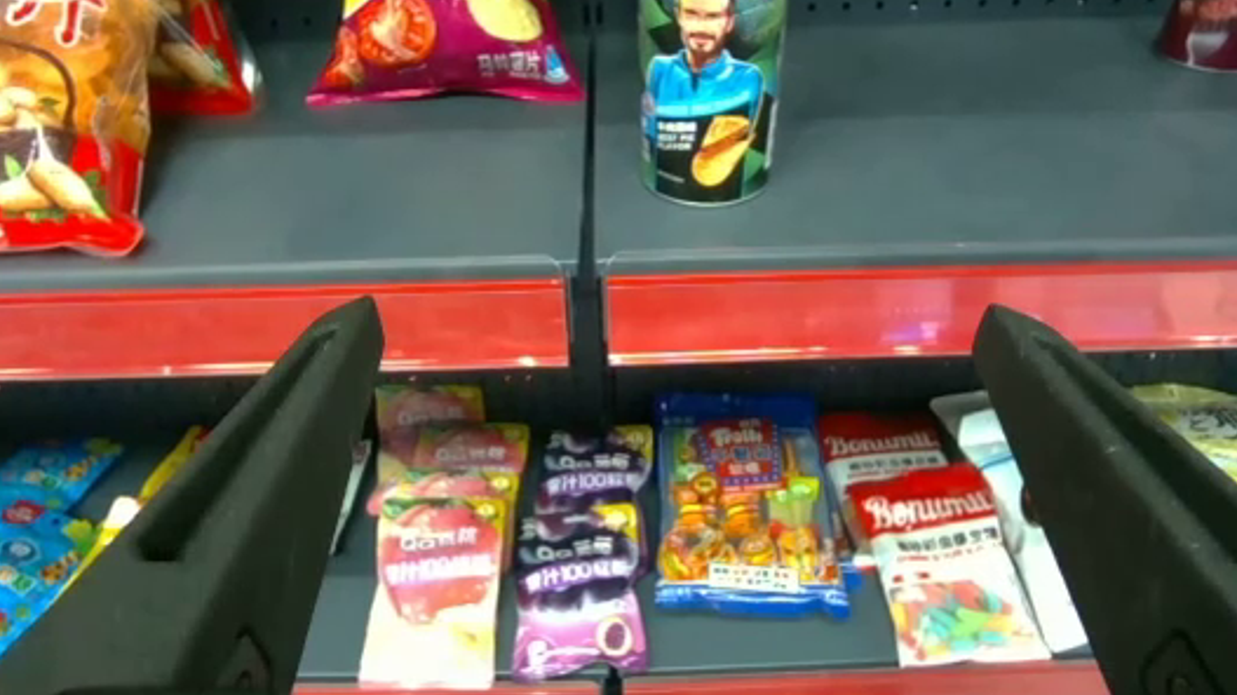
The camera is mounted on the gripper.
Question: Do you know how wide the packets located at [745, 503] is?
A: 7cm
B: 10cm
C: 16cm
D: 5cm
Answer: C

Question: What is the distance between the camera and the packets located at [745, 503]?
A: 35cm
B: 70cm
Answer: B

